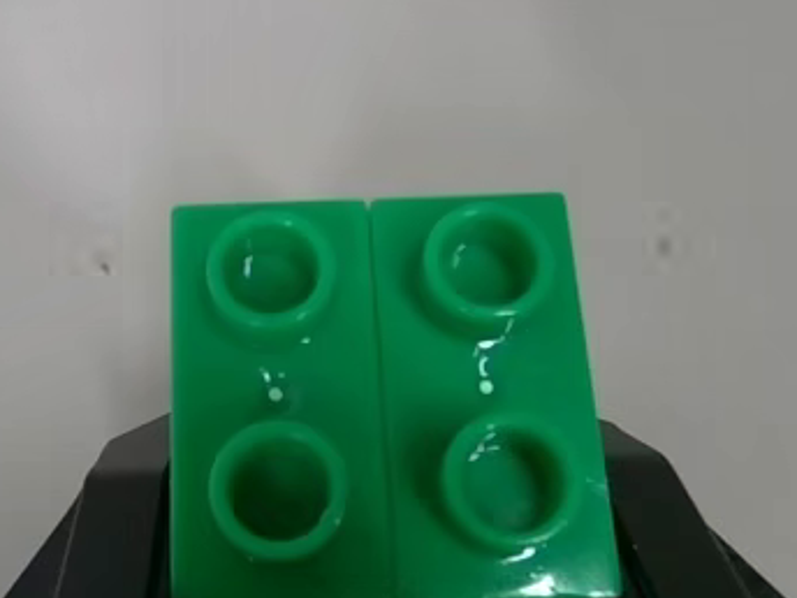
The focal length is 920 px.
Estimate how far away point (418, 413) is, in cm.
7.2
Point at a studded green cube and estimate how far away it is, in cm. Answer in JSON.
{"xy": [388, 439], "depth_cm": 7.1}
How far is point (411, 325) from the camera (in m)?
0.075
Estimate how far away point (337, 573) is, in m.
0.068
